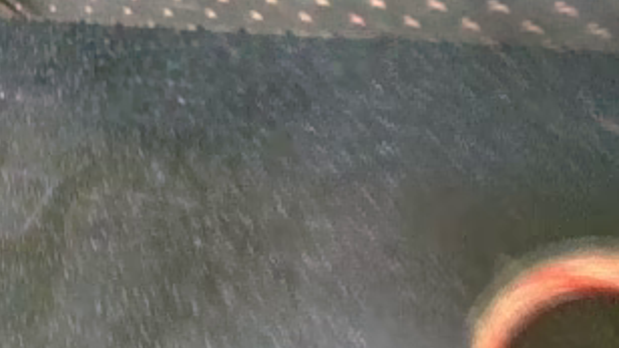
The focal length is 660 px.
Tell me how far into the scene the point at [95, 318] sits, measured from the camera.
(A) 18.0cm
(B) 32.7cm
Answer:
(B) 32.7cm
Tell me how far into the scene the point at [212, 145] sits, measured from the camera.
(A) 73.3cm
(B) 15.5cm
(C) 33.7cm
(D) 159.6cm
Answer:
(C) 33.7cm
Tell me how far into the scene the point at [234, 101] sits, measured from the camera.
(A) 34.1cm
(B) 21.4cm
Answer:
(A) 34.1cm
